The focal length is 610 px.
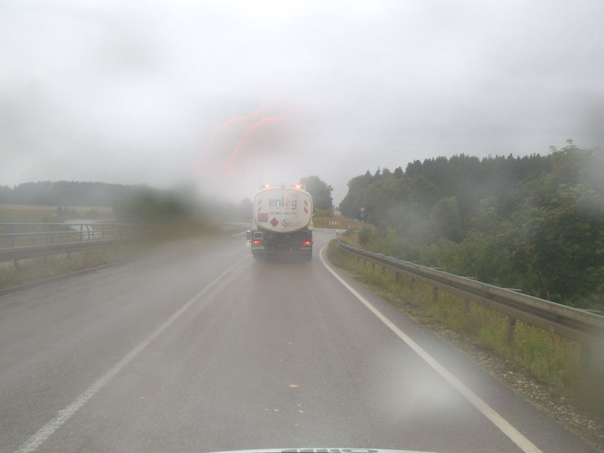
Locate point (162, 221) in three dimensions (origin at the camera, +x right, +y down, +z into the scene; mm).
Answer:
(-16884, -550, 73541)

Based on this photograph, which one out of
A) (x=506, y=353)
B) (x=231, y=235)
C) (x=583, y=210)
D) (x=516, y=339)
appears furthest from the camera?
(x=231, y=235)

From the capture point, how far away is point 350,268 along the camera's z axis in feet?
72.2

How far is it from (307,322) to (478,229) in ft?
30.8

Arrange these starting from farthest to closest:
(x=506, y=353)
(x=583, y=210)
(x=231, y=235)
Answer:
(x=231, y=235) → (x=583, y=210) → (x=506, y=353)

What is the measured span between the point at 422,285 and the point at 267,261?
487 inches

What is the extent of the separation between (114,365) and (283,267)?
57.4 ft

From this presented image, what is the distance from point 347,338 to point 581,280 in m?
8.81

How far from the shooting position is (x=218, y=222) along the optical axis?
77.7ft

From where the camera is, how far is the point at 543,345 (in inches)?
291

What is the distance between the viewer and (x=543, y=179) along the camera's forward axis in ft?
52.8

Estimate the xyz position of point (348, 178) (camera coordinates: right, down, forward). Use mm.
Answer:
(1810, -1797, 23807)

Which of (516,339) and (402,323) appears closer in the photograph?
(516,339)

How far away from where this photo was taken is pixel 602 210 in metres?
14.2

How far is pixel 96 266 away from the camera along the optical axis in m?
19.7

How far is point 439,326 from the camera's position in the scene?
9535 mm

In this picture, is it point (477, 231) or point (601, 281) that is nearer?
point (601, 281)

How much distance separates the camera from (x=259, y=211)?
2404 centimetres

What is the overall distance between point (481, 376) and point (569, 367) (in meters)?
1.12

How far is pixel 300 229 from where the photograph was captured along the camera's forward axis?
24.0 m

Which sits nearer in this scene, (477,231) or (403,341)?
(403,341)

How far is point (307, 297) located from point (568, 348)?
55.3 feet

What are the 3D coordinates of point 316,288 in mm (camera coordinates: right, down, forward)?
(553, 2326, 23897)
